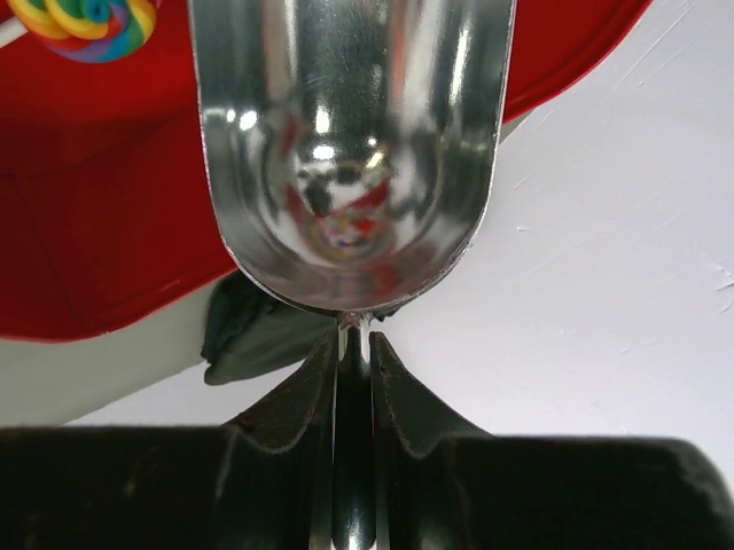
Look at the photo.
[request] Judging from the image, how far is pixel (381, 119) from pixel (37, 123)?
A. 7 inches
B. 2 inches
C. 4 inches
[reply] C.
[request] Judging from the image, how far is pixel (106, 410) from pixel (469, 173)?
A. 20 inches
B. 11 inches
C. 36 inches
[reply] A.
[request] Judging from the image, how far is pixel (444, 100) from pixel (521, 132)?
A. 17 inches
B. 40 inches
C. 11 inches
D. 26 inches
[reply] C.
[request] So how much further back is pixel (521, 132) than pixel (444, 100), then?
A. 10 inches
B. 16 inches
[reply] A.
[request] is pixel (65, 53) behind pixel (106, 410) depth-wise
A. Yes
B. No
[reply] B.
